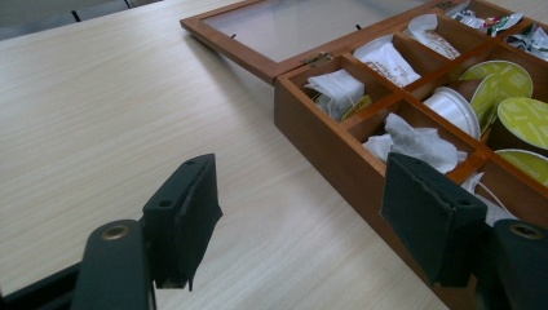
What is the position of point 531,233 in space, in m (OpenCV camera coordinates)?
(0.056, 0.017, 0.061)

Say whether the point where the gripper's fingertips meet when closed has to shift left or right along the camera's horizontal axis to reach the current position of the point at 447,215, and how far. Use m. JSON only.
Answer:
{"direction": "right", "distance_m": 0.032}

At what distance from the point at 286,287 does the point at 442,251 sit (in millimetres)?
119

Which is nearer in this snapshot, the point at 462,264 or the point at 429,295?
the point at 462,264

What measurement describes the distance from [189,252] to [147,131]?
0.195 meters

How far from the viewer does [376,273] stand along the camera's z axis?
0.571 feet

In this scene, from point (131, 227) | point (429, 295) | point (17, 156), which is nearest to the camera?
point (131, 227)

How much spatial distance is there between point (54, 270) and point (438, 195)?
21.2 centimetres

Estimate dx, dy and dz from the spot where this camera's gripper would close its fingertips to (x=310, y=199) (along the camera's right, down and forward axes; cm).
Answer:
(1.7, 2.5, 9.1)

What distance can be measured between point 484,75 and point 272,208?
8.18 inches

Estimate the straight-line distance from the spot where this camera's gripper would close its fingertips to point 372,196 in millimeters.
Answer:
81

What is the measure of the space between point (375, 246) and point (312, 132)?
0.286 ft

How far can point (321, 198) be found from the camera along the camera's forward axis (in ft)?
0.674

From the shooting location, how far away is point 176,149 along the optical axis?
23.0cm

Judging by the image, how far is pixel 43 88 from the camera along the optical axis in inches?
10.64

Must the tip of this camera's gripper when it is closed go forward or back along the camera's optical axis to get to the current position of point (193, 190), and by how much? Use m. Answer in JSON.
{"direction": "back", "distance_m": 0.037}

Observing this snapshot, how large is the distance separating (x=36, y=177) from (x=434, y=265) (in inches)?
10.24

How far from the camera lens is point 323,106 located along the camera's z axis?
0.209 metres

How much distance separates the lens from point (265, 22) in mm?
351

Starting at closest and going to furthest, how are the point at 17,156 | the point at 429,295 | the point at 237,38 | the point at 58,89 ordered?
the point at 429,295 → the point at 17,156 → the point at 58,89 → the point at 237,38

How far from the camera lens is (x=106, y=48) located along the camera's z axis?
1.031 ft

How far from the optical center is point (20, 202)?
7.76 inches

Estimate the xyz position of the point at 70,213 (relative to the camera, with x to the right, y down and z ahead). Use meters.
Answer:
(-0.141, 0.041, 0.193)

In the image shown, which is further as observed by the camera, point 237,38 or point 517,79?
point 237,38

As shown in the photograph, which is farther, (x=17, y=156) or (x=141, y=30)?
(x=141, y=30)

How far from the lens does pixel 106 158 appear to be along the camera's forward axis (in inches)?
8.75

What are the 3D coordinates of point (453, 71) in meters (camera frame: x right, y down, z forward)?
(0.143, -0.067, 0.223)
